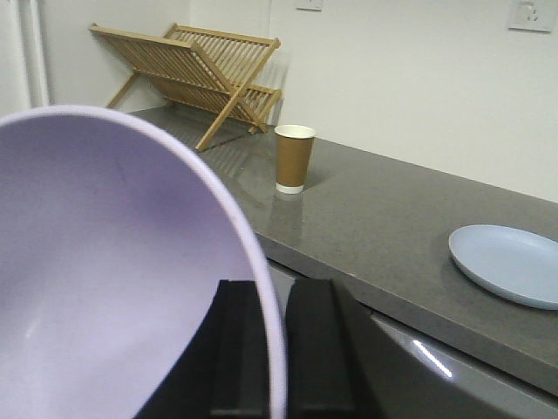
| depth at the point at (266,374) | 0.083m |
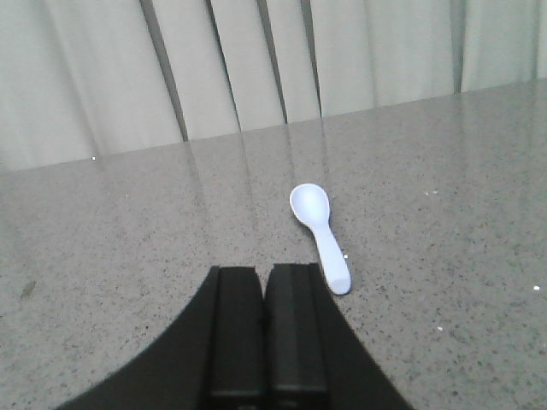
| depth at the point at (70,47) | 0.708m |
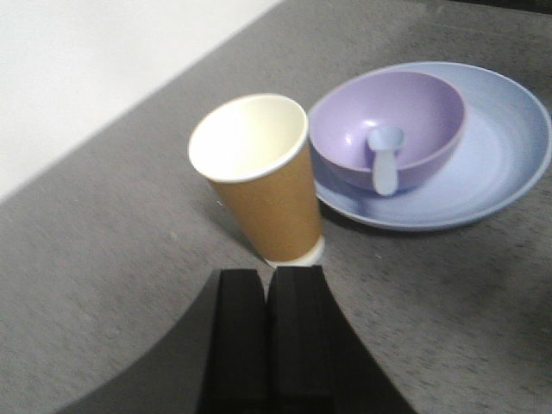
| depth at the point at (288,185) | 0.294m |
